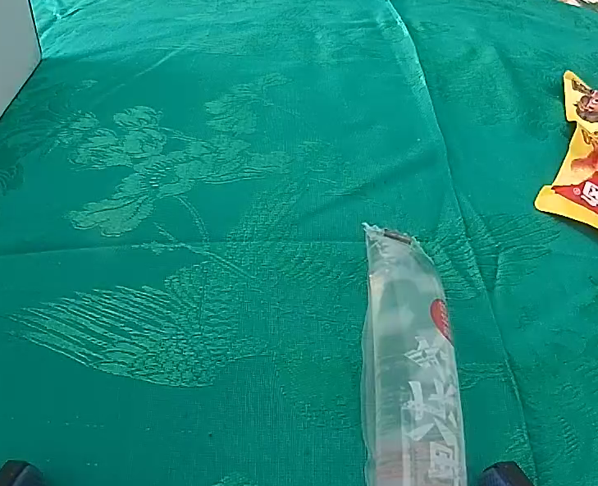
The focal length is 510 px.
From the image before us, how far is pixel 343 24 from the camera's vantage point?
11.84 inches

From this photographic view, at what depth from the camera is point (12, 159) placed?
191 mm

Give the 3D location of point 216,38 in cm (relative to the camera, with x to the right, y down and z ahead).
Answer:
(-4.5, -12.0, 27.6)

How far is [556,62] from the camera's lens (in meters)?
0.304

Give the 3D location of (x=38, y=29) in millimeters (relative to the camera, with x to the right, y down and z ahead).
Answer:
(-176, -158, 301)

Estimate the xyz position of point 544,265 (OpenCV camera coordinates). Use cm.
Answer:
(8.6, 0.5, 16.3)

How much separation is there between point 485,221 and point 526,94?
125 millimetres

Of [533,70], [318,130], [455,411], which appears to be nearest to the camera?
[455,411]

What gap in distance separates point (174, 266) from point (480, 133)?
5.94 inches

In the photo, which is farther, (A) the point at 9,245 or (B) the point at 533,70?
(B) the point at 533,70

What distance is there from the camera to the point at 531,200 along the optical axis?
18.8 cm

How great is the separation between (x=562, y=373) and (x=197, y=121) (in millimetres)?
169

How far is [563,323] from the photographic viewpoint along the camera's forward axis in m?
0.146

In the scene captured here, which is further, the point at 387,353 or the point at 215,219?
the point at 215,219

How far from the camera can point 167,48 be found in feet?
0.873

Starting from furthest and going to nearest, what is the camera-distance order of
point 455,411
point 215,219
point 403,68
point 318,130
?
point 403,68, point 318,130, point 215,219, point 455,411

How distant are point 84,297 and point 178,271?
0.098ft

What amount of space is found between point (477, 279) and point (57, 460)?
0.440 feet

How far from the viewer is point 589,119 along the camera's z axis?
22.9cm

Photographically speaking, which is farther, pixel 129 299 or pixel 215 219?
pixel 215 219

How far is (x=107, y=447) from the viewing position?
0.110m

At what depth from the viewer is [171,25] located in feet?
0.956

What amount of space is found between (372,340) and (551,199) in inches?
4.46
